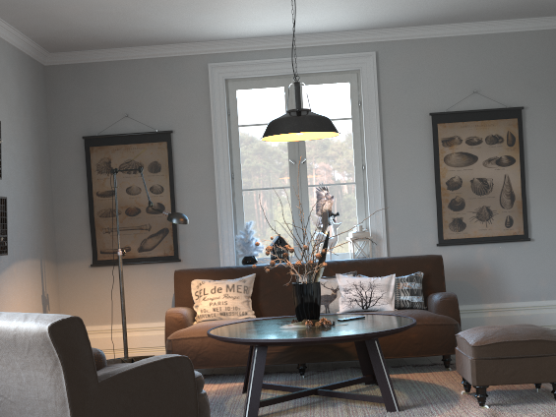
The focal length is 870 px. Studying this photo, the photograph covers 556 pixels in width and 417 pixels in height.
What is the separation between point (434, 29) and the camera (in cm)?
750

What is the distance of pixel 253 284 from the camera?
6.82 m

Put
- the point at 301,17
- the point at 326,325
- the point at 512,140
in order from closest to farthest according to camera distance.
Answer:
the point at 326,325 → the point at 301,17 → the point at 512,140

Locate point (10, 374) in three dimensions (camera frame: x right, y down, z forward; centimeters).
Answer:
(-118, 73, 378)

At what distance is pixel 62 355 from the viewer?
351 cm

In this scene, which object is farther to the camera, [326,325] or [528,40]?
[528,40]

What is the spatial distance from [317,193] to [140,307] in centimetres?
183

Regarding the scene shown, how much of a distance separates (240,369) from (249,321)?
1144 mm

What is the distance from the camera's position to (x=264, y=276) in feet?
22.7

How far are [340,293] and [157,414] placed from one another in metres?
3.00

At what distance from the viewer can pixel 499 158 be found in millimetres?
7465

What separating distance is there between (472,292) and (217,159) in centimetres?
246

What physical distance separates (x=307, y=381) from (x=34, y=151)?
9.74ft

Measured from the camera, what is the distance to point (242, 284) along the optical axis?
6.77 m

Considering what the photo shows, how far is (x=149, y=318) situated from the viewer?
7.55m

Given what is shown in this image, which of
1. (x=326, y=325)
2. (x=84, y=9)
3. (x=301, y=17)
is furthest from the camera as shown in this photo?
(x=301, y=17)

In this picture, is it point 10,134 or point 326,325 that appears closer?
point 326,325

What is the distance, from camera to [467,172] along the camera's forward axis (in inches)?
294

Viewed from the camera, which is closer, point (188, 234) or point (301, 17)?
point (301, 17)

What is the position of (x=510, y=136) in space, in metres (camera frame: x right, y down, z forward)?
(1.96, -0.61, 7.47)

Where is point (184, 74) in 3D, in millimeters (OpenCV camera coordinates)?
(-810, -1159, 7592)

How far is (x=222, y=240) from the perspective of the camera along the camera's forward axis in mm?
7523

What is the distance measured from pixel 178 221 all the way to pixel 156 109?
73.3 inches
